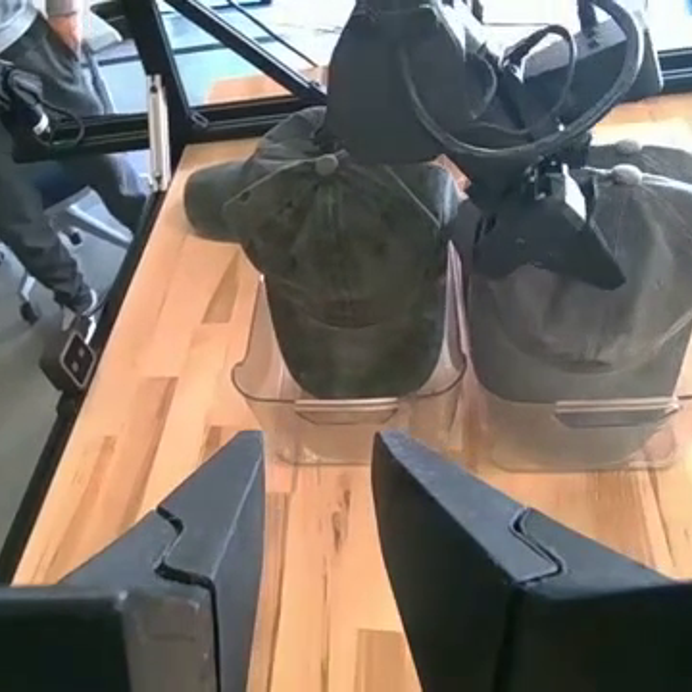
forward gap from the jaw tips along the tool axis to the hat located at (337, 222) (centimetres): 36
gripper lateral delta to the hat located at (337, 222) (centimetres): right: 4
